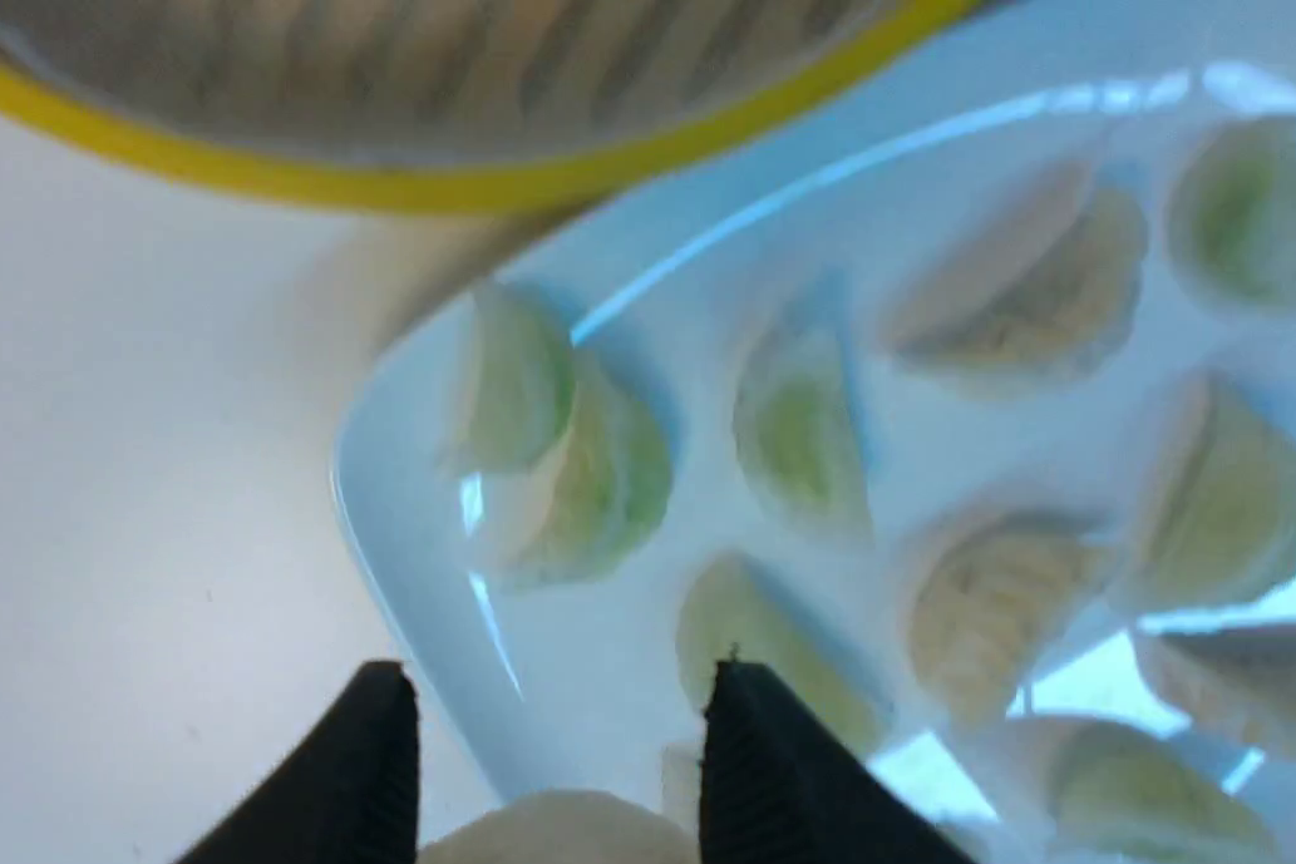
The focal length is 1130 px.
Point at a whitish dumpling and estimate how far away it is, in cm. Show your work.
Position in the image: (1240, 205)
Edge pixels: (1236, 123), (1244, 307)
Size in the image = sqrt((1244 - 1236)^2 + (307 - 123)^2) = 184 px
Physical size ≈ 4.0 cm
Distance = focal length * physical size / size in the image = 1130 * 4.0 / 184 = 24.6 cm
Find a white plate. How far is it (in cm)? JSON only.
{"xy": [827, 211], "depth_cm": 24.2}
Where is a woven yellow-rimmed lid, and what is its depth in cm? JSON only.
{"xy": [380, 104], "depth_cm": 21.1}
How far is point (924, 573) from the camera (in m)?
0.259
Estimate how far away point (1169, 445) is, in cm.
25.5
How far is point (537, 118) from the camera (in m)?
0.214
